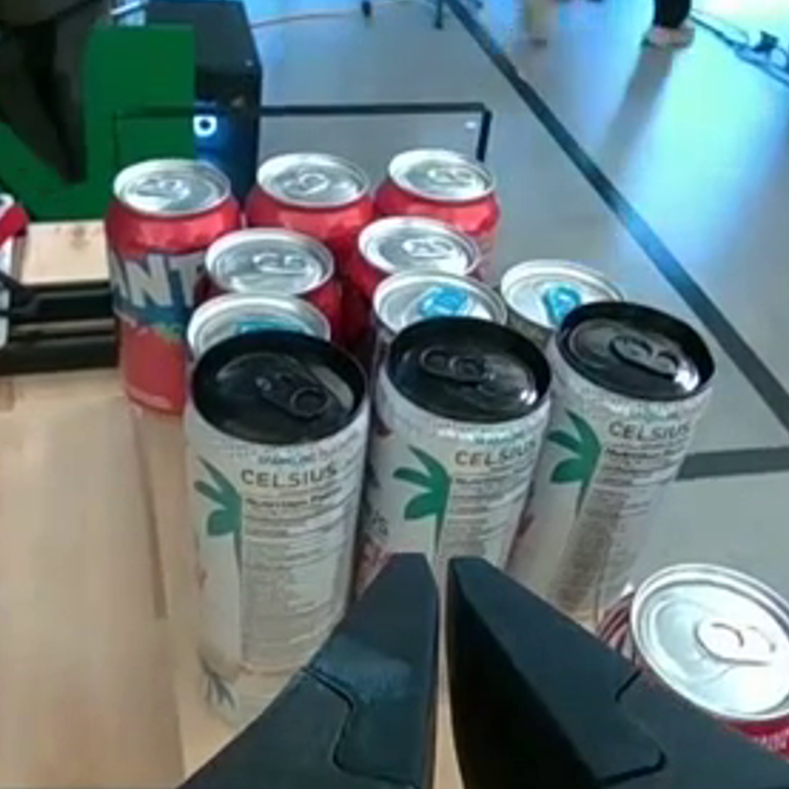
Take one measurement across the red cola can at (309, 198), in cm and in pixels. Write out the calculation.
Actual size: about 6.0 cm
Edges: (256, 174), (365, 224)
Apparent size = sqrt((365 - 256)^2 + (224 - 174)^2) = 120 px
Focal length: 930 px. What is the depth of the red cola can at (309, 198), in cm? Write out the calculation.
Depth = focal length * actual size / apparent size = 930 * 6.0 / 120 = 46.5 cm
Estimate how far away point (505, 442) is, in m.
0.283
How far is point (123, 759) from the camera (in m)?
0.400
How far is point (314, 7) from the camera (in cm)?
366.0
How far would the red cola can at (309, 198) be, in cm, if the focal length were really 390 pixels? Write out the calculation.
Depth = focal length * actual size / apparent size = 390 * 6.0 / 120 = 19.5 cm
